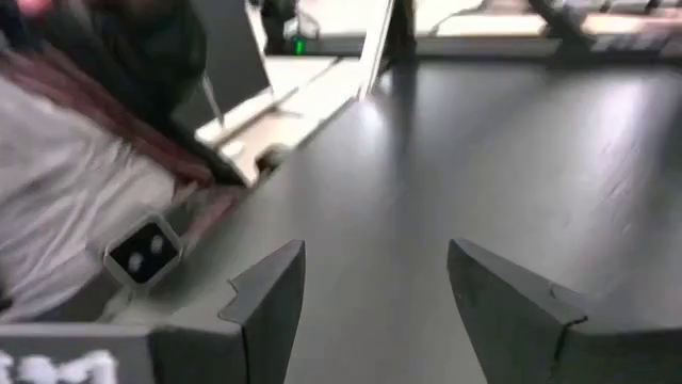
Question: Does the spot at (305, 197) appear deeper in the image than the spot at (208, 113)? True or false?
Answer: false

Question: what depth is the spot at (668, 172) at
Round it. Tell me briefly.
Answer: The spot at (668, 172) lies at roughly 9 inches from the camera.

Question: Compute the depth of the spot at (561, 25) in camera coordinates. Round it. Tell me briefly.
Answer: From the viewpoint of this photo, the spot at (561, 25) is 15 inches away.

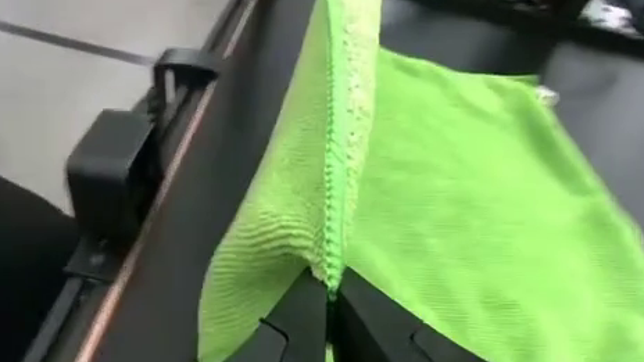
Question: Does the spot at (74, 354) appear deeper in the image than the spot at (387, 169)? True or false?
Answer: false

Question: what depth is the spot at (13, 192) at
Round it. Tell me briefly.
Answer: The spot at (13, 192) lies at roughly 21 inches from the camera.

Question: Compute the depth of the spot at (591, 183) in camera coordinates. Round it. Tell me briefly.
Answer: From the viewpoint of this photo, the spot at (591, 183) is 13 inches away.

